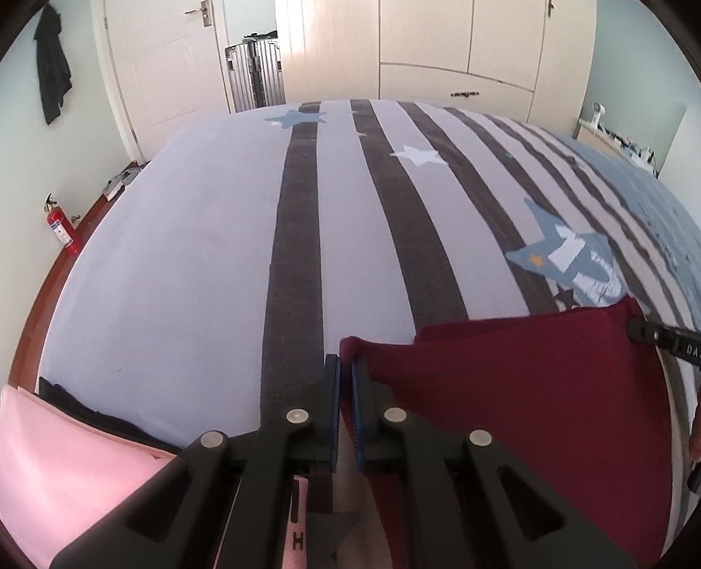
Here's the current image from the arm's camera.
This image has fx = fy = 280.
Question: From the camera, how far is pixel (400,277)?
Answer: ~20.6 cm

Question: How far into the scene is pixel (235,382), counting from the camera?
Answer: ~15.1 cm

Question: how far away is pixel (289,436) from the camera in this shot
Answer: ~6.4 cm

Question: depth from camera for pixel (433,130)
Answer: ~40.7 cm

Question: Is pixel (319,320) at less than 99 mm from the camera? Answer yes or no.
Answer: no

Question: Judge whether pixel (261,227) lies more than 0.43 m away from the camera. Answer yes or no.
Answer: no

